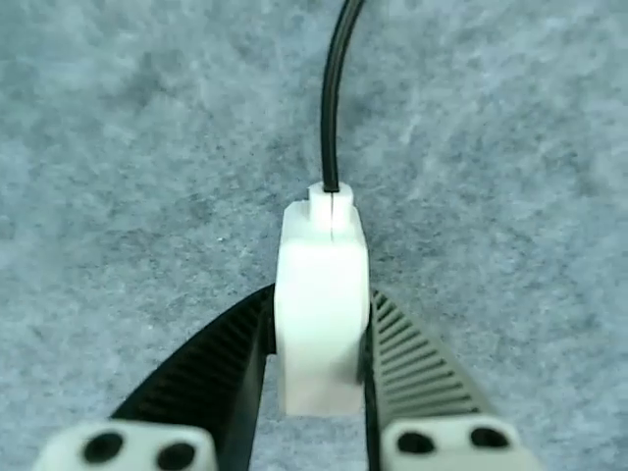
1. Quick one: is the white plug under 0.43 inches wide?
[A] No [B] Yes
[A]
